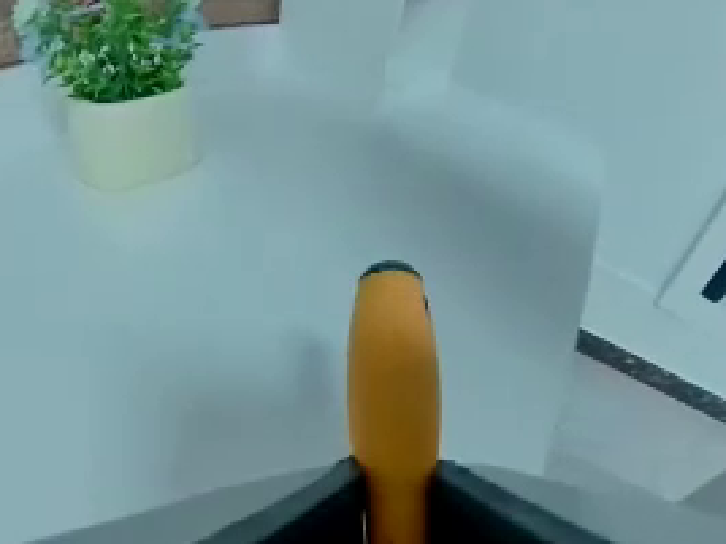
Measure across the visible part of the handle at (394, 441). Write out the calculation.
True span ≈ 2.2 cm
Edges: (350, 441), (440, 441)
Span in the image = 440 - 350 = 90 px
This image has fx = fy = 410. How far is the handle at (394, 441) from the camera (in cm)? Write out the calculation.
Depth = focal length * true span / span in the image = 410 * 2.2 / 90 = 10.0 cm
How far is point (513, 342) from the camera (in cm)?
27.9
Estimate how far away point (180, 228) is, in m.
0.300
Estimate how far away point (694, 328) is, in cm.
110.5
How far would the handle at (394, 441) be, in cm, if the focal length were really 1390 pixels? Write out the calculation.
Depth = focal length * true span / span in the image = 1390 * 2.2 / 90 = 34.0 cm
